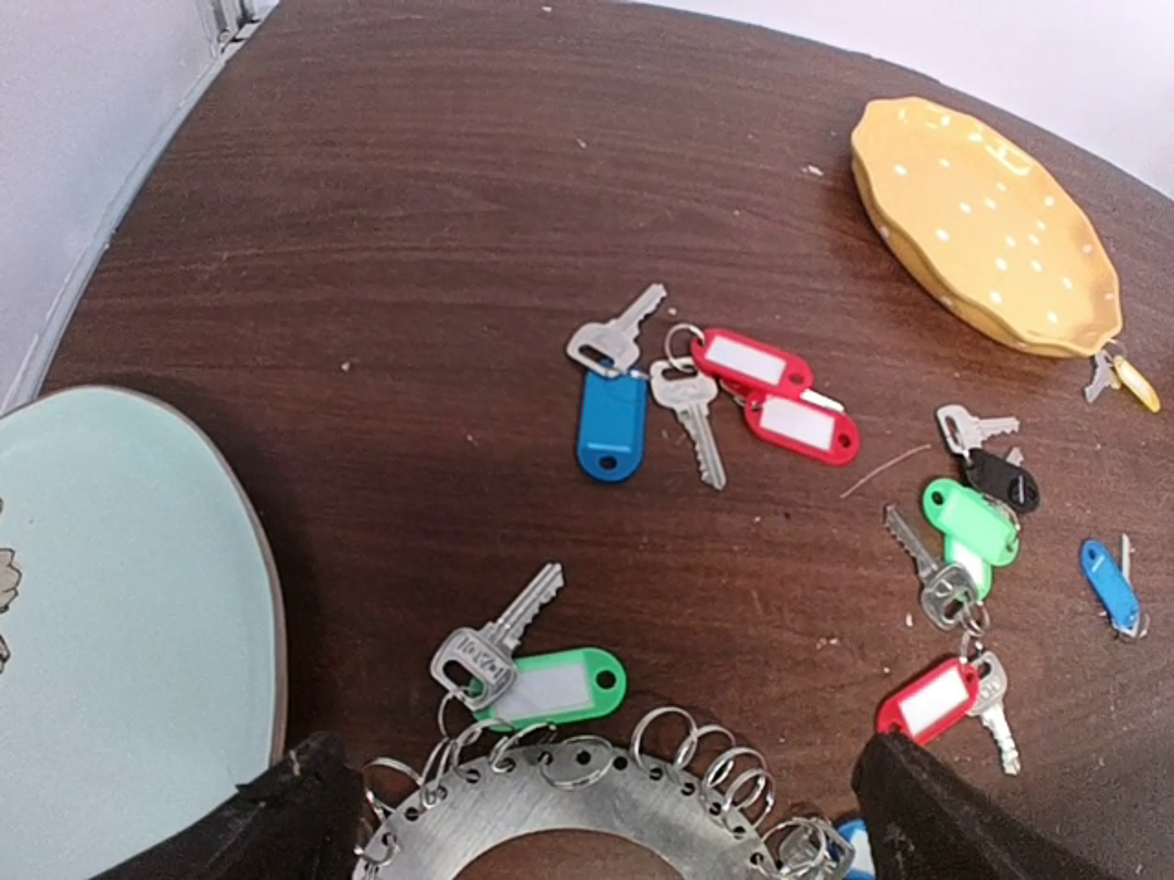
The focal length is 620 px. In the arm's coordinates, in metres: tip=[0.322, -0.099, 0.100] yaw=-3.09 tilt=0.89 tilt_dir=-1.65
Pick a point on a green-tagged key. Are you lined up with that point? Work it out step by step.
Green-tagged key: pixel (569, 686)
Going straight down, the gripper lands at: (569, 756)
Gap right in the image ≈ 0.000 m
Gap up in the image ≈ 0.022 m
Image right, in the arm's axes = (cos(yaw), sin(yaw)) = (cos(-3.09), sin(-3.09)) = (-0.999, -0.052)
Image up, in the arm's axes = (-sin(yaw), cos(yaw)) = (0.052, -0.999)
Move = gap right * image right + gap up * image up = 0.000 * (-0.999, -0.052) + 0.022 * (0.052, -0.999) = (0.001, -0.022) m
Target = tip + move = (0.322, -0.099) + (0.001, -0.022) = (0.323, -0.121) m
Distance to move = sqrt(0.001^2 + (-0.022)^2) = 0.022 m
Lined up (within 0.02 m)? 0.022 >= 0.02, so no
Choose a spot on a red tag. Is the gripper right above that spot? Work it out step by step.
Red tag: pixel (936, 701)
Going straight down, the gripper lands at: (569, 756)
Gap right in the image ≈ 0.133 m
Gap up in the image ≈ 0.010 m
Image right, in the arm's axes = (cos(yaw), sin(yaw)) = (cos(-3.09), sin(-3.09)) = (-0.999, -0.052)
Image up, in the arm's axes = (-sin(yaw), cos(yaw)) = (0.052, -0.999)
Move = gap right * image right + gap up * image up = 0.133 * (-0.999, -0.052) + 0.010 * (0.052, -0.999) = (-0.132, -0.017) m
Target = tip + move = (0.322, -0.099) + (-0.132, -0.017) = (0.190, -0.116) m
Distance to move = sqrt((-0.132)^2 + (-0.017)^2) = 0.133 m
Lined up (within 0.02 m)? 0.133 >= 0.02, so no
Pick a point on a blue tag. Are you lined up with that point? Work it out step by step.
Blue tag: pixel (613, 413)
Going straight down, the gripper lands at: (569, 756)
Gap right in the image ≈ 0.013 m
Gap up in the image ≈ 0.115 m
Image right, in the arm's axes = (cos(yaw), sin(yaw)) = (cos(-3.09), sin(-3.09)) = (-0.999, -0.052)
Image up, in the arm's axes = (-sin(yaw), cos(yaw)) = (0.052, -0.999)
Move = gap right * image right + gap up * image up = 0.013 * (-0.999, -0.052) + 0.115 * (0.052, -0.999) = (-0.007, -0.116) m
Target = tip + move = (0.322, -0.099) + (-0.007, -0.116) = (0.315, -0.215) m
Distance to move = sqrt((-0.007)^2 + (-0.116)^2) = 0.116 m
Lined up (within 0.02 m)? 0.116 >= 0.02, so no
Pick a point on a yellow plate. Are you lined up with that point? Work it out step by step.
Yellow plate: pixel (976, 219)
Going straight down, the gripper lands at: (569, 756)
Gap right in the image ≈ 0.227 m
Gap up in the image ≈ 0.261 m
Image right, in the arm's axes = (cos(yaw), sin(yaw)) = (cos(-3.09), sin(-3.09)) = (-0.999, -0.052)
Image up, in the arm's axes = (-sin(yaw), cos(yaw)) = (0.052, -0.999)
Move = gap right * image right + gap up * image up = 0.227 * (-0.999, -0.052) + 0.261 * (0.052, -0.999) = (-0.213, -0.273) m
Target = tip + move = (0.322, -0.099) + (-0.213, -0.273) = (0.109, -0.372) m
Distance to move = sqrt((-0.213)^2 + (-0.273)^2) = 0.346 m
Lined up (within 0.02 m)? 0.346 >= 0.02, so no
